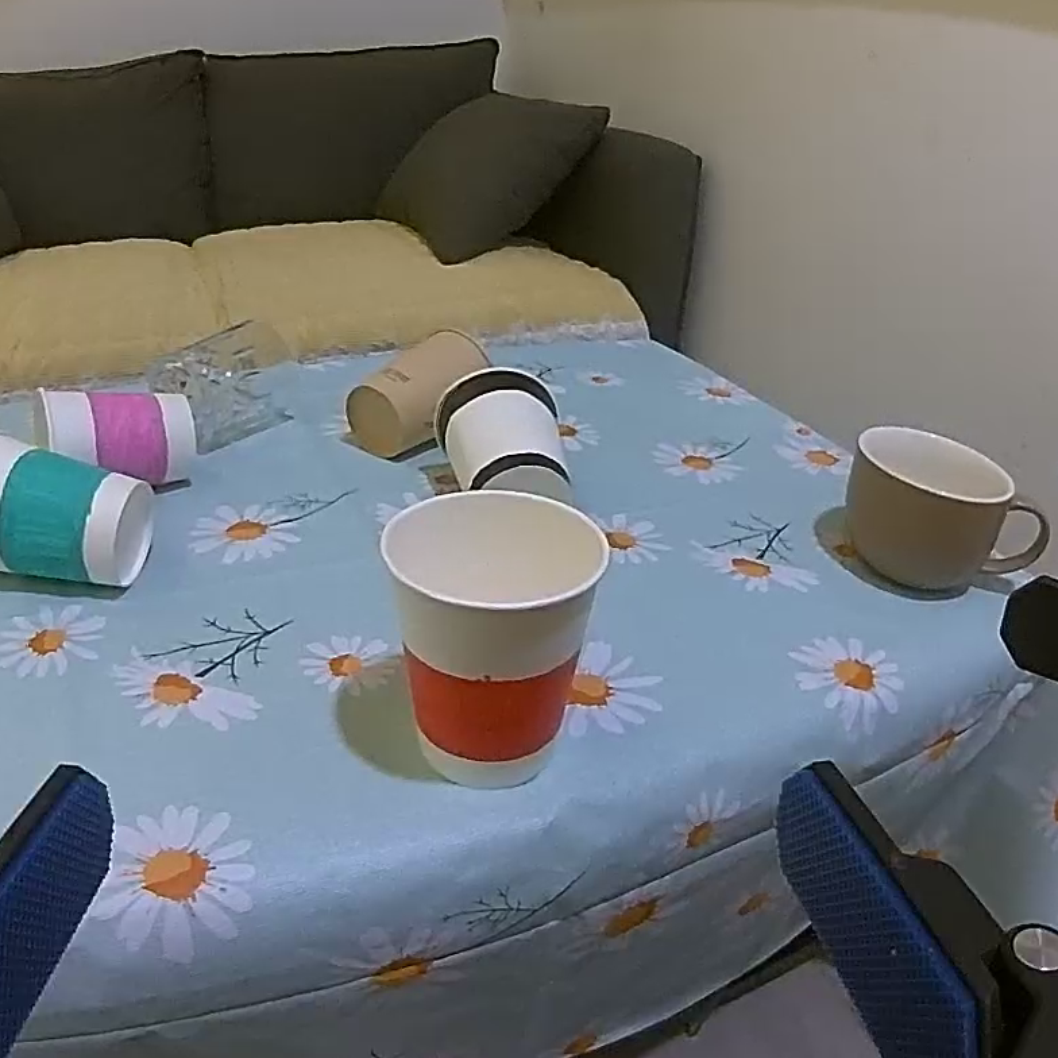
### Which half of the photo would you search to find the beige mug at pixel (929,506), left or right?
right

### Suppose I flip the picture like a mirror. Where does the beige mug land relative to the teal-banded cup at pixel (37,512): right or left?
left

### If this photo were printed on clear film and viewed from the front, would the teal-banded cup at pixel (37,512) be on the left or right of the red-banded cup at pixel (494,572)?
left

